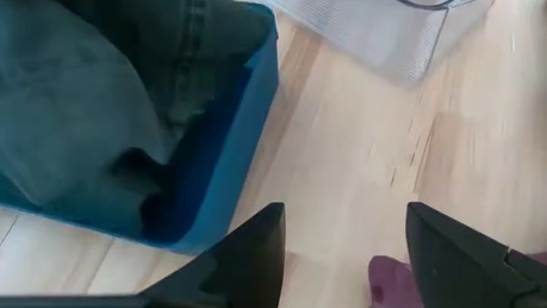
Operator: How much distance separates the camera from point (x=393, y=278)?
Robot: 205mm
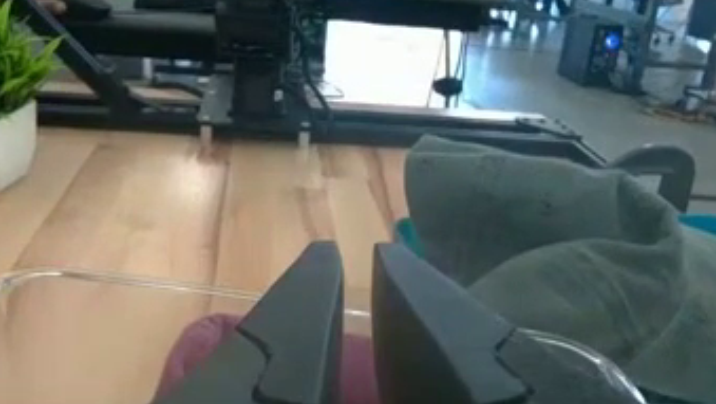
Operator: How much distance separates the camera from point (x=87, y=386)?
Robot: 359mm
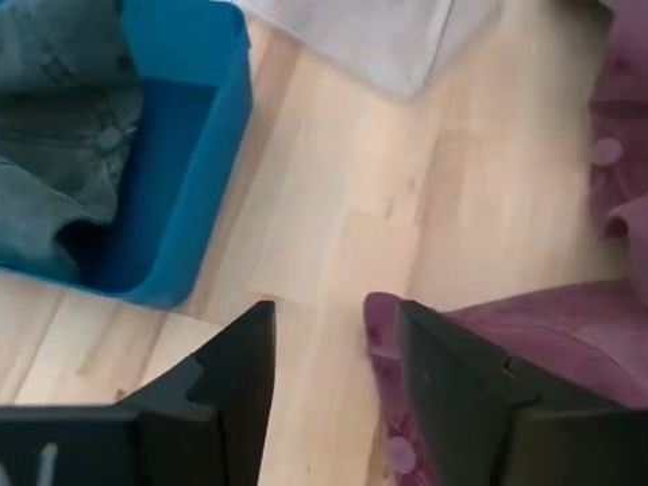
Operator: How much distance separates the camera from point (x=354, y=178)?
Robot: 296mm
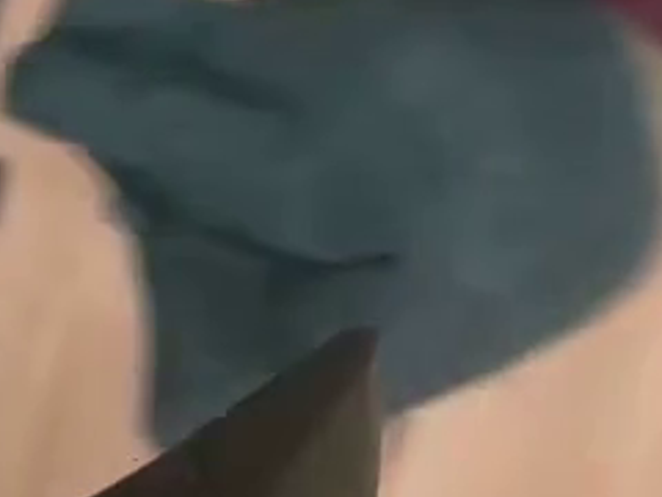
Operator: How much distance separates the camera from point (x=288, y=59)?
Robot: 314mm
